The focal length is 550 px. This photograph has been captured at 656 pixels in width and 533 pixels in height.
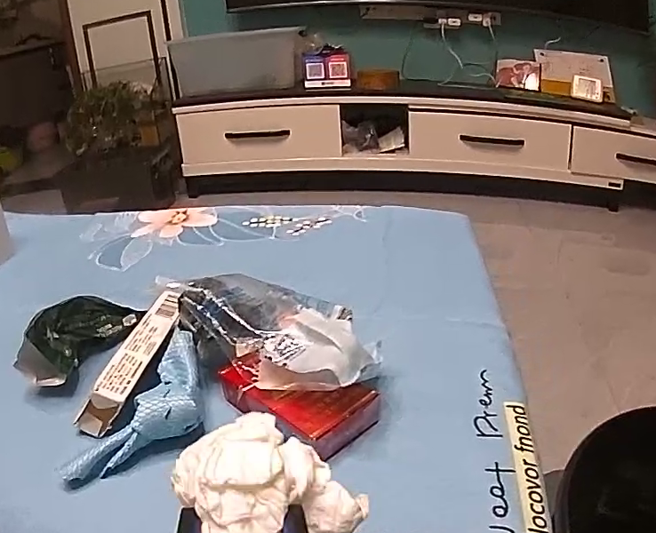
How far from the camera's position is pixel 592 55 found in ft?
6.277

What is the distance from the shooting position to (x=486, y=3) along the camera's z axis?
1867 mm

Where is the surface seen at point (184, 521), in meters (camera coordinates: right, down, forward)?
(-0.030, 0.053, 0.103)

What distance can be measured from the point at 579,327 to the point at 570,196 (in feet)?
2.987

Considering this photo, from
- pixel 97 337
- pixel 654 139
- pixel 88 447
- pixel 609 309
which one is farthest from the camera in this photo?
pixel 654 139

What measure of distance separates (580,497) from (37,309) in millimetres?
487

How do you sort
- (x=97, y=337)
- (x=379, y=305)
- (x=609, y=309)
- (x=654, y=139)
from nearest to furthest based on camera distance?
(x=97, y=337) < (x=379, y=305) < (x=609, y=309) < (x=654, y=139)

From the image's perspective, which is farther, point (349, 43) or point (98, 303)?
point (349, 43)

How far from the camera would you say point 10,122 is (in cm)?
310.7

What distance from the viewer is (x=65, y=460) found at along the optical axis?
0.296m

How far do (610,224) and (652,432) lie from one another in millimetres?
1691

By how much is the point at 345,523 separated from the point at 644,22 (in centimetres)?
237.5

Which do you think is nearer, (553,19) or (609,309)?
(609,309)

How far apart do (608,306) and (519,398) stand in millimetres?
1115

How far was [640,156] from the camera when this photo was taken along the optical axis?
71.03 inches

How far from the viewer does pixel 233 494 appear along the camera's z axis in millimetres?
108

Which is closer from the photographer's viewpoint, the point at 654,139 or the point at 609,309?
the point at 609,309

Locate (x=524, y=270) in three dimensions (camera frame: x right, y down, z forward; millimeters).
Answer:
(542, -8, 1455)

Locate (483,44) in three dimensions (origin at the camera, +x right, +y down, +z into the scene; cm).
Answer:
(62.0, -88.8, 197.5)

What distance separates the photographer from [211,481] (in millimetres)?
108

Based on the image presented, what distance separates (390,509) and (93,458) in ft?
0.564

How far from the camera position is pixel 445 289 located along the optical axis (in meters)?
0.473

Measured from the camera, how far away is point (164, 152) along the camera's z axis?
1894 millimetres
